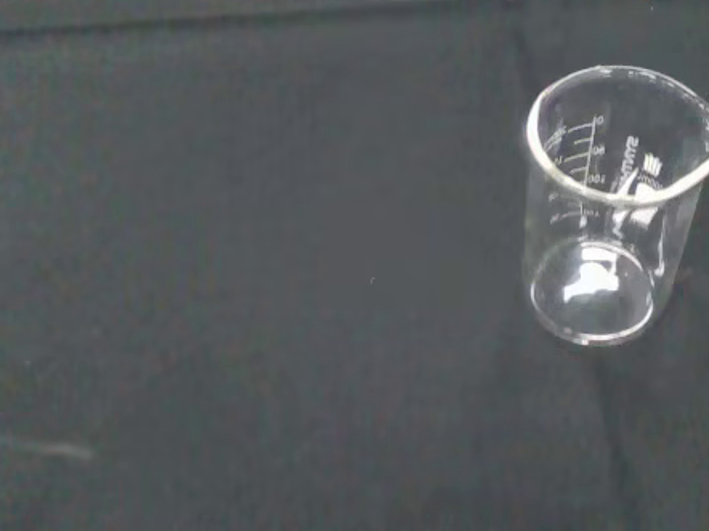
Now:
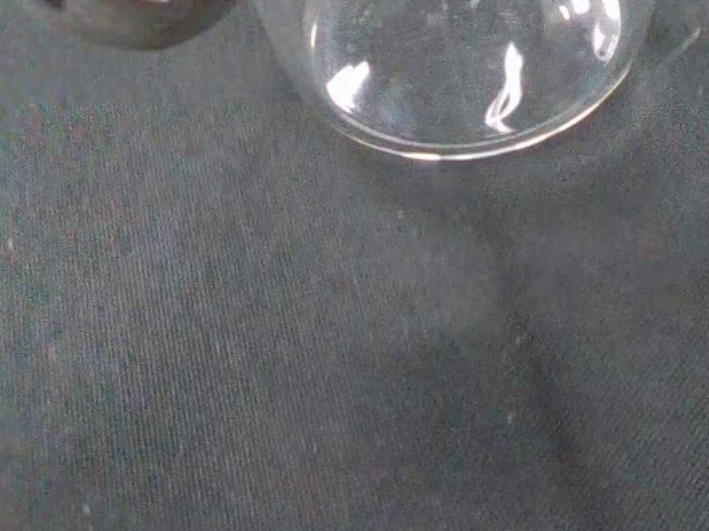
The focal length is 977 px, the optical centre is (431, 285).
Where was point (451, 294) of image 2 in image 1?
[583, 360]
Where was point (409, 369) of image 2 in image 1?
[564, 386]
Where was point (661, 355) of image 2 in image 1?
[662, 394]
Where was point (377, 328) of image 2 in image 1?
[553, 368]
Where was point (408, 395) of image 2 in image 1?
[562, 395]
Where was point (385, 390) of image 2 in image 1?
[554, 392]
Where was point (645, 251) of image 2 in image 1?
[663, 354]
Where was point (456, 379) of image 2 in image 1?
[581, 392]
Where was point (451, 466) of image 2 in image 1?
[576, 422]
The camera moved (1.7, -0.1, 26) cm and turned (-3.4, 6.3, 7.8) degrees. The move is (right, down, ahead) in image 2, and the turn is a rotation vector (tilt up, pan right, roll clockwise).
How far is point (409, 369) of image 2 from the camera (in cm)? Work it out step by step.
Same point in image 1: (564, 386)
Lens distortion: small
With the camera's turn undone = (564, 386) rotated by (3.4, -6.3, -7.8) degrees = (464, 316)
Parallax in x = 464 - 409 = 55 px
Pixels from centre = 464 - 431 = 33 px
Depth = (focal length * move right - pixels from centre * move ahead) / parallax = (977 * 1.7 - 33 * 26) / 55 = (1660.9 - 858) / 55 = 802.9 / 55 = 14.6 cm
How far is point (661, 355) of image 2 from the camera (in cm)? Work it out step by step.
Same point in image 1: (662, 394)
Lens distortion: small
With the camera's turn undone = (662, 394) rotated by (3.4, -6.3, -7.8) degrees = (559, 310)
Parallax in x = 559 - 661 = -102 px
Pixels from centre = 559 - 431 = 128 px
Depth = (focal length * move right - pixels from centre * move ahead) / parallax = (977 * 1.7 - 128 * 26) / (-102) = (1660.9 - 3328) / (-102) = -1667.1 / (-102) = 16.3 cm
